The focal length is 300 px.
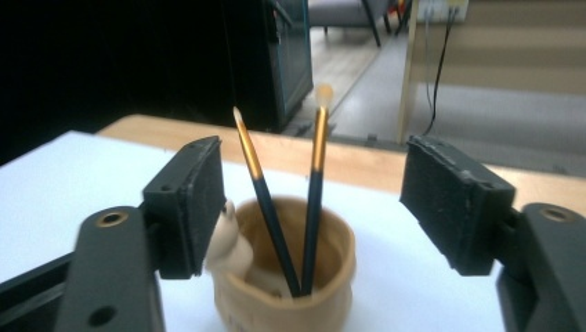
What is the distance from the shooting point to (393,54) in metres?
2.787

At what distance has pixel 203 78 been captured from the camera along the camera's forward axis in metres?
1.332

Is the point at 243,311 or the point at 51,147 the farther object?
the point at 51,147

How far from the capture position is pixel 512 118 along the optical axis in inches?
68.54

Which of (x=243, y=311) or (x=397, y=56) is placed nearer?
(x=243, y=311)

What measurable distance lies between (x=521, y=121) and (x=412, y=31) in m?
0.974

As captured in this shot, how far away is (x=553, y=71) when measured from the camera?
1127mm

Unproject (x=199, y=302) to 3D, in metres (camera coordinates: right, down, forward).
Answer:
(-0.067, 0.099, 0.217)

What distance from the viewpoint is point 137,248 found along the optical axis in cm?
6.0

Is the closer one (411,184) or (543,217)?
(543,217)

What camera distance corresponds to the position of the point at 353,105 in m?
2.033

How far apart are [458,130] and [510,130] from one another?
266 millimetres

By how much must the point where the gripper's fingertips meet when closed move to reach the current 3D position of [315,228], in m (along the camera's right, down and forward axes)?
(0.004, 0.028, 0.054)

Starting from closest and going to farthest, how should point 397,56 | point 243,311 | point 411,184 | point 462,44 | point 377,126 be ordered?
point 411,184
point 243,311
point 462,44
point 377,126
point 397,56

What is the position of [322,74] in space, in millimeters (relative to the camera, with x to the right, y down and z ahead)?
(260, -789, 2588)

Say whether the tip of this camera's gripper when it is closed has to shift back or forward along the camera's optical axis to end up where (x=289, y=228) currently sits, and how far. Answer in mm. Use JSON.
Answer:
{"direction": "forward", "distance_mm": 78}

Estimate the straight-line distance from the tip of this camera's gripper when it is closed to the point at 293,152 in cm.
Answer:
28.6

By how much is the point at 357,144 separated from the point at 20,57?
1416 millimetres

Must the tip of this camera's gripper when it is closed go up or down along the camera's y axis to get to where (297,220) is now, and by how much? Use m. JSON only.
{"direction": "down", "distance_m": 0.027}

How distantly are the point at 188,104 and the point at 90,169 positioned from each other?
1145mm

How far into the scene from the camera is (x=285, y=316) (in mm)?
134

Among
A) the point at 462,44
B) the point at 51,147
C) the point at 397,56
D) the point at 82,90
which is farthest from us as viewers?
the point at 397,56

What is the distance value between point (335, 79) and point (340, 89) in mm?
203

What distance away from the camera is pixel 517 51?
1.141 m

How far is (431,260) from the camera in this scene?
22.8 centimetres

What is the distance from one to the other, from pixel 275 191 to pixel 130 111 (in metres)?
1.227

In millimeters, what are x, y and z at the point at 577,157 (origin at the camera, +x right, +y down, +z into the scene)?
(1344, -41, 1411)
